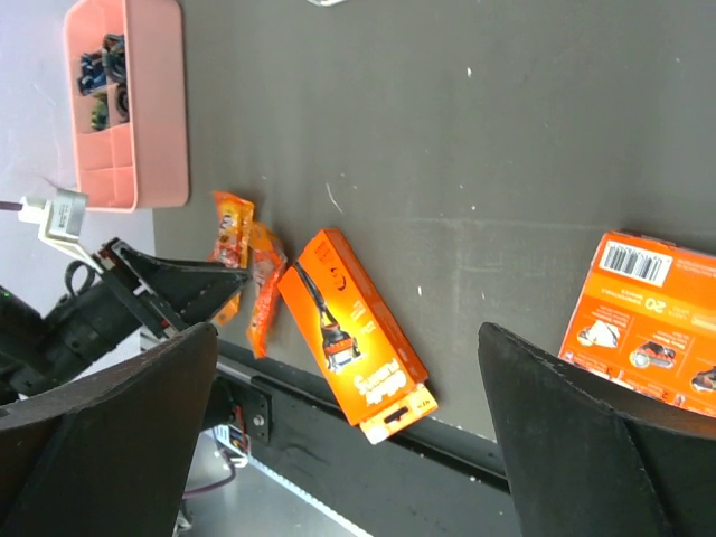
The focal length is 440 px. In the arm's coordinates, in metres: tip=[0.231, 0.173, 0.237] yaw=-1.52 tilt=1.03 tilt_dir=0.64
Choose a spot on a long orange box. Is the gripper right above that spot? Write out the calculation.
Long orange box: pixel (374, 371)
Where the gripper would land: (559, 282)
Offset right in the image ≈ -0.158 m
Offset up in the image ≈ -0.095 m
Image right, in the arm's axes = (cos(yaw), sin(yaw)) = (cos(-1.52), sin(-1.52)) = (0.051, -0.999)
Image up, in the arm's axes = (-sin(yaw), cos(yaw)) = (0.999, 0.051)
Move = offset right × image right + offset up × image up = -0.158 × (0.051, -0.999) + (-0.095) × (0.999, 0.051) = (-0.103, 0.153) m
Goal = tip + move = (0.231, 0.173) + (-0.103, 0.153) = (0.128, 0.326) m
Distance to move = √((-0.103)² + 0.153²) = 0.184 m
Lined up (within 0.02 m)? 0.184 ≥ 0.02, so no
